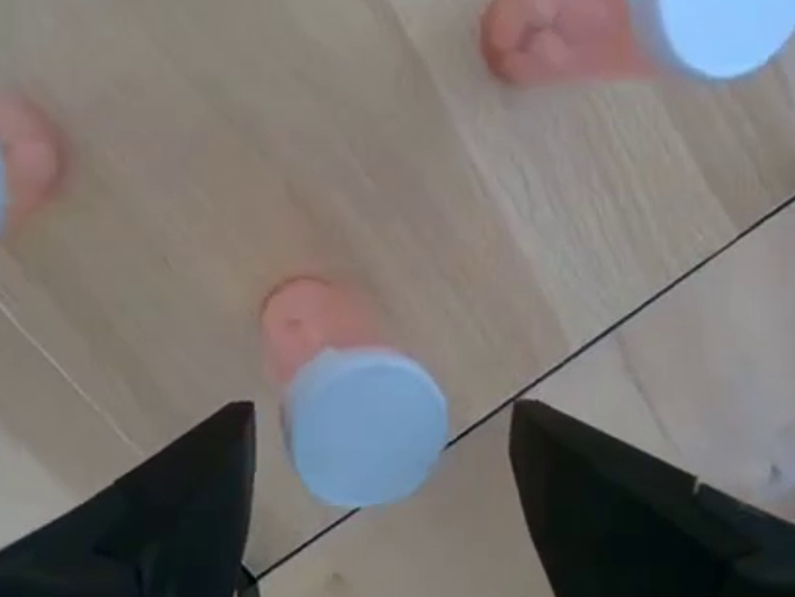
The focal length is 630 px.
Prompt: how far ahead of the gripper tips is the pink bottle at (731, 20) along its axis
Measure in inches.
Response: 0.4 inches

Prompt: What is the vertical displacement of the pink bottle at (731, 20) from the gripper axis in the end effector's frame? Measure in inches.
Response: Up 2.6 inches

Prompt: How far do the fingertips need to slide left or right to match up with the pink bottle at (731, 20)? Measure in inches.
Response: Right 2.0 inches

